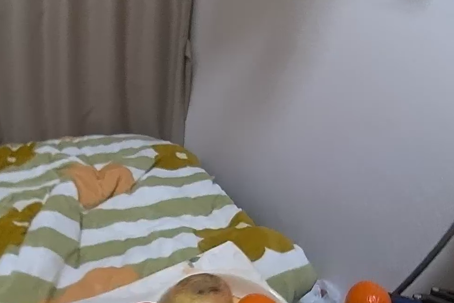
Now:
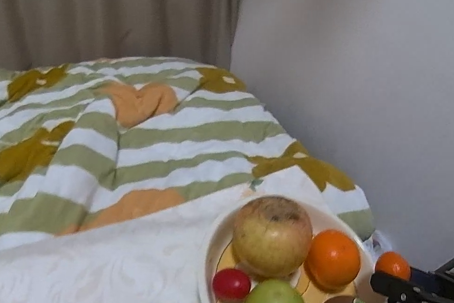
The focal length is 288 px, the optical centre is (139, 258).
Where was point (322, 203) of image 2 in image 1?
[252, 271]
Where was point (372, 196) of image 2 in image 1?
[317, 249]
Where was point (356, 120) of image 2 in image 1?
[298, 181]
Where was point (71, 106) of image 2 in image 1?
[39, 187]
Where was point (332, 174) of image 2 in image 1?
[271, 238]
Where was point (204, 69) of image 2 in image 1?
[159, 146]
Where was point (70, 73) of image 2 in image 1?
[38, 152]
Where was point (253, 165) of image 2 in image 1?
[199, 239]
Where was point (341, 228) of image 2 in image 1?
[263, 291]
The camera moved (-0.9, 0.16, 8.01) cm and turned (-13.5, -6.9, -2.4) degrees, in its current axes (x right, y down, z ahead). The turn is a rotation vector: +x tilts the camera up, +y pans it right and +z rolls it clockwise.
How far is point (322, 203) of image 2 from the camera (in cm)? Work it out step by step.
Same point in image 1: (252, 271)
Lens distortion: too large to triangulate
Depth by eye: about 29.5 cm
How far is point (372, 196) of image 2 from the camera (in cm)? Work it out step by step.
Same point in image 1: (317, 249)
Lens distortion: too large to triangulate
Depth by eye: about 58.9 cm
